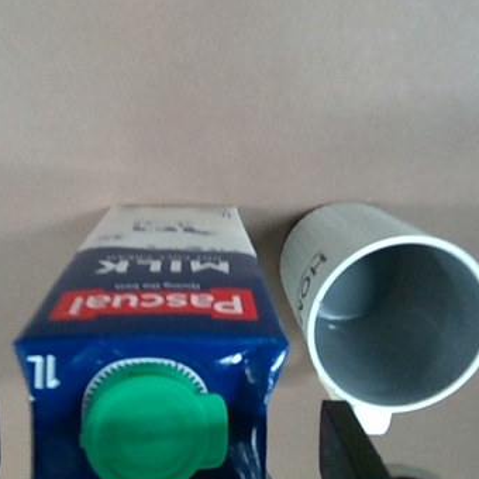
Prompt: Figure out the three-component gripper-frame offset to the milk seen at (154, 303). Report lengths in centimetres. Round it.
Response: You'd move 0 centimeters to the left, 4 centimeters up and 0 centimeters forward.

